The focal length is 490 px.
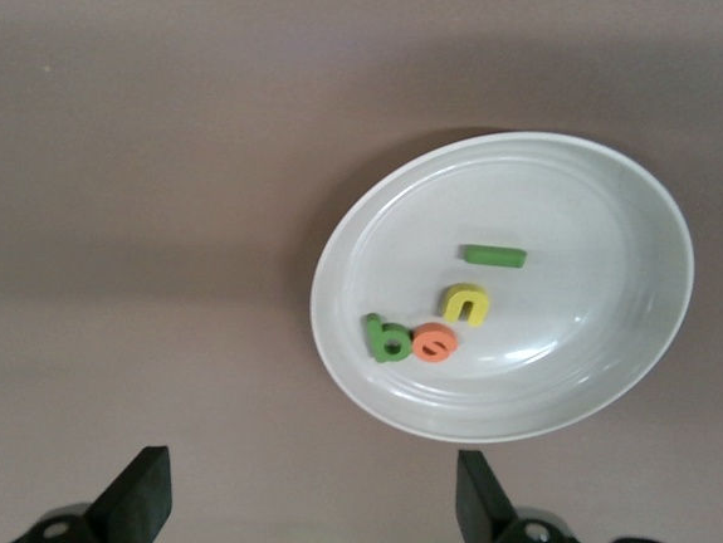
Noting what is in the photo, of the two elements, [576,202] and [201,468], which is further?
[201,468]

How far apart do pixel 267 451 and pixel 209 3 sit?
0.949 ft

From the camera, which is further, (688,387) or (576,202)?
(688,387)

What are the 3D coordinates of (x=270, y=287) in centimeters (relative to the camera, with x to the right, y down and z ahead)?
(-5.3, 0.9, 28.5)

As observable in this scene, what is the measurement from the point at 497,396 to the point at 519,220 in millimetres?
120

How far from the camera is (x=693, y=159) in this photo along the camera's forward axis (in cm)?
24.1

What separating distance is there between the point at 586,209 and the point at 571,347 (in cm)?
9.0

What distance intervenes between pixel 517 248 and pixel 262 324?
0.511 feet

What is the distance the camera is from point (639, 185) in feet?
0.744

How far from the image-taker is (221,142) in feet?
0.796

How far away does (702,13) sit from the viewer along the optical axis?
0.211m

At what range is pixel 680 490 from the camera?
0.366m

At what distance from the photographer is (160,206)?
0.854 ft

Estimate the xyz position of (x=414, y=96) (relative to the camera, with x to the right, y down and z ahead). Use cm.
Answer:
(2.5, -8.2, 23.0)

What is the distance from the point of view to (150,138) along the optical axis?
242 millimetres

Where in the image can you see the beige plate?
[623,208]

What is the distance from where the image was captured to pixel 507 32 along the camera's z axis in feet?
0.707

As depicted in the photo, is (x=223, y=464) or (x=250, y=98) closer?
(x=250, y=98)
